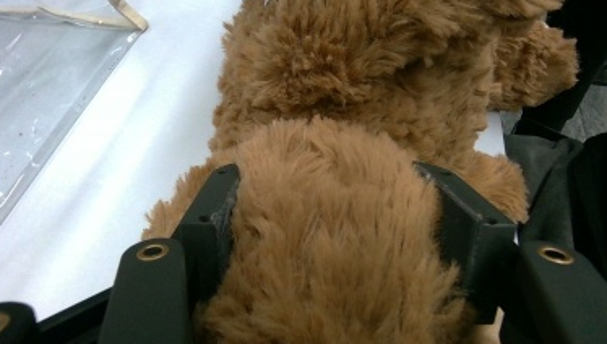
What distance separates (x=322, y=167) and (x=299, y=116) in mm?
42

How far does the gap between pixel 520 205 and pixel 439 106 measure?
56 mm

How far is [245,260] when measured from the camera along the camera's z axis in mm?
76

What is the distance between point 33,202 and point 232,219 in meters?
0.205

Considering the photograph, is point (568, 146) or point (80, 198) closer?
point (80, 198)

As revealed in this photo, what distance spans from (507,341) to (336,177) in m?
0.048

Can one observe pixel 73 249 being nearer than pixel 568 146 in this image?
Yes

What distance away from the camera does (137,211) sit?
0.212 metres

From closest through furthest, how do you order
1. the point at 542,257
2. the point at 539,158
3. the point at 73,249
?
the point at 542,257 → the point at 73,249 → the point at 539,158

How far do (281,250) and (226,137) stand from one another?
0.082 metres

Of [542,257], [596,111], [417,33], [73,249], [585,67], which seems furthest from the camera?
[596,111]

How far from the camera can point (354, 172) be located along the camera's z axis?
0.089m

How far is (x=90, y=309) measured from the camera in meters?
0.063

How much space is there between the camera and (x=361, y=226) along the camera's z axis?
0.256ft

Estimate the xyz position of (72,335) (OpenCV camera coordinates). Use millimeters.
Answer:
(-41, 29, 62)

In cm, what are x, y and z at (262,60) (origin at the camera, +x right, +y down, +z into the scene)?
(-1.6, -4.2, 13.1)

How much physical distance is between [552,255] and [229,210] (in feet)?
0.219

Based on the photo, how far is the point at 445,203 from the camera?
3.33 inches

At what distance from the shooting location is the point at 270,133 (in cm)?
10.2

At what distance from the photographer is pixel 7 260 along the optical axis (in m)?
0.199

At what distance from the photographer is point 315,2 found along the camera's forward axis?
0.371 feet

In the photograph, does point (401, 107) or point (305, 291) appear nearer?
point (305, 291)

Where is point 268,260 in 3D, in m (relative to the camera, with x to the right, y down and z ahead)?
(-0.007, 0.019, 0.075)
